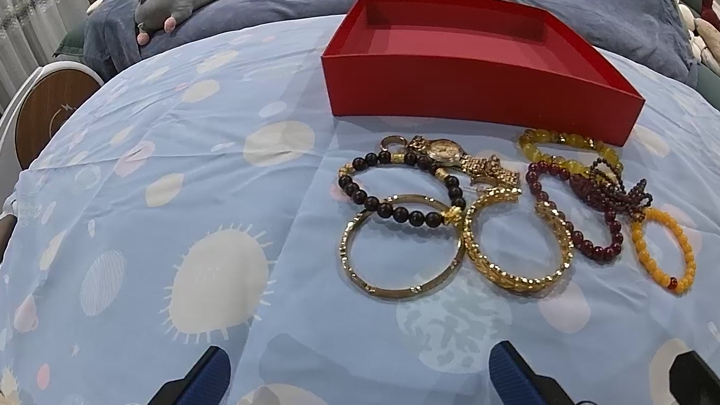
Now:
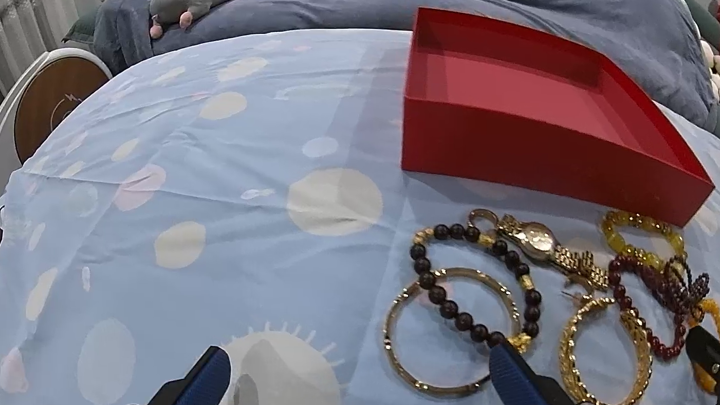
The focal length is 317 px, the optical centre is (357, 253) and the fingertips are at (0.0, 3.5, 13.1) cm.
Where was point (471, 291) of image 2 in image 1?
[382, 187]
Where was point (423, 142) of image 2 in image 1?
[346, 90]
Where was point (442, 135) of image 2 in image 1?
[356, 82]
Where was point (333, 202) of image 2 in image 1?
[276, 143]
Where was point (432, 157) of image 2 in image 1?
[356, 101]
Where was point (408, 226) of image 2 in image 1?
[333, 153]
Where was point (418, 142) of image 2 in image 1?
[341, 90]
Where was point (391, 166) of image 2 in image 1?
[326, 114]
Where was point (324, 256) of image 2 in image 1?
[265, 178]
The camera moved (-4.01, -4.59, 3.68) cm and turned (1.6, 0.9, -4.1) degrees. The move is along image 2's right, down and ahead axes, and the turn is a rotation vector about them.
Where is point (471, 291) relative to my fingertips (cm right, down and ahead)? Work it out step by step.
In image 1: (382, 187)
Lens distortion: small
Without the rotation = (382, 187) rotated by (-1.6, -0.9, 4.1) degrees = (381, 198)
Disparity in y = 198 - 291 = -93 px
Pixels from centre = 198 - 253 = -55 px
Depth = (focal length * move down - pixels from centre * move ahead) / disparity = (317 * (-4.59) - (-55) * 3.68) / (-93) = (-1455.03 - (-202.4)) / (-93) = -1252.63 / (-93) = 13.5 cm
Right of the camera: about 5.1 cm
Down from the camera: about 1.7 cm
From the fingertips = (right, down, depth) - fingertips = (5.1, 1.7, 13.5) - (0.0, 3.5, 13.1) = (5.1, -1.8, 0.4) cm
Would the fingertips close on that exact spot? no
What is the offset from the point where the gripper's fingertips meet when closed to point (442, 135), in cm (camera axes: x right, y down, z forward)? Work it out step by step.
In image 1: (356, 82)
Lens distortion: large, but it mostly cancels out here
Without the rotation = (356, 82) rotated by (-1.6, -0.9, 4.1) degrees = (363, 93)
Disparity in x = 363 - 442 = -79 px
Pixels from centre = 363 - 357 = 6 px
Depth = (focal length * move right - pixels from centre * move ahead) / disparity = (317 * (-4.01) - 6 * 3.68) / (-79) = (-1271.17 - 22.08) / (-79) = -1293.25 / (-79) = 16.4 cm
Right of the camera: about 4.7 cm
Down from the camera: about -6.5 cm
From the fingertips = (right, down, depth) - fingertips = (4.7, -6.5, 16.4) - (0.0, 3.5, 13.1) = (4.7, -10.0, 3.3) cm
Would the fingertips close on that exact spot? no
